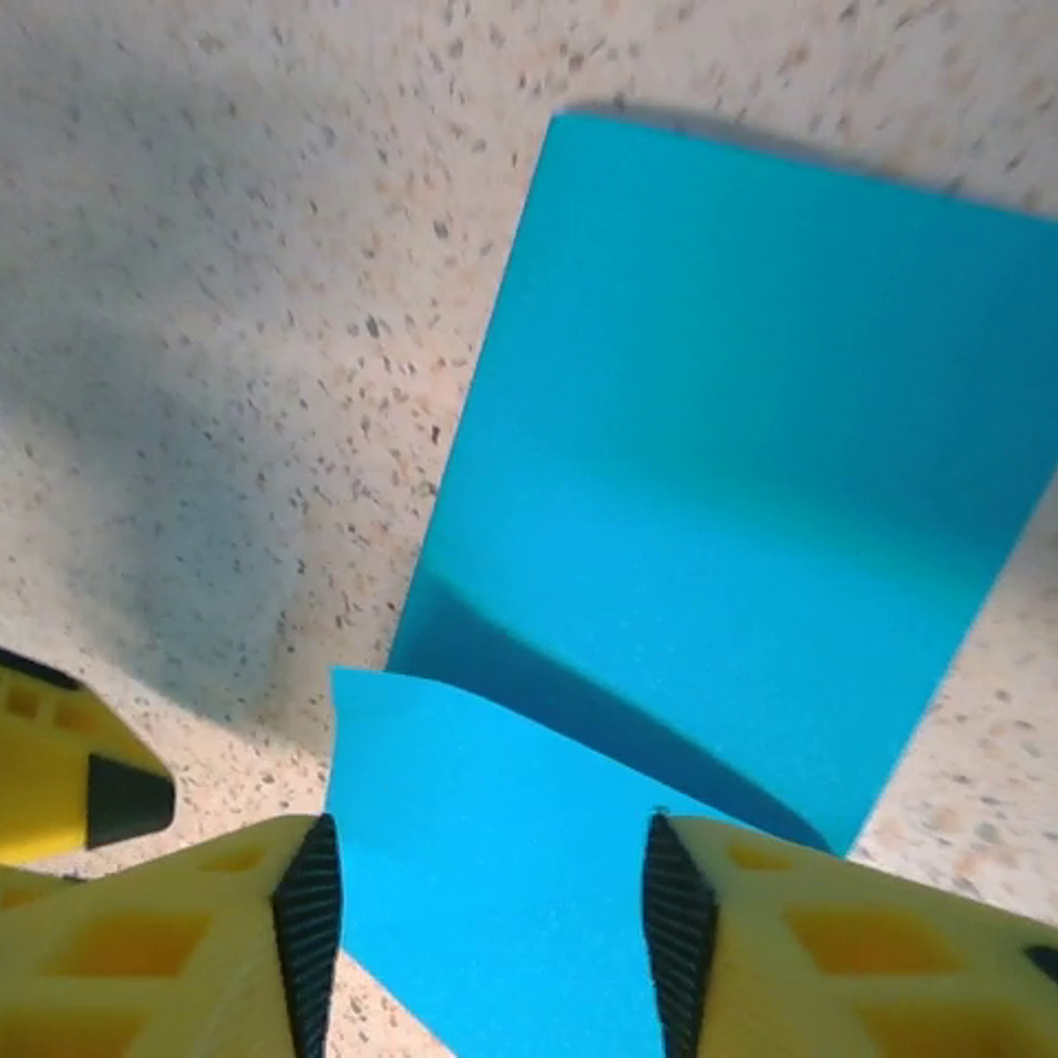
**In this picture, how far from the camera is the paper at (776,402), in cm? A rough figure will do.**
14 centimeters

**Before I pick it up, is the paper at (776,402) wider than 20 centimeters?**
no

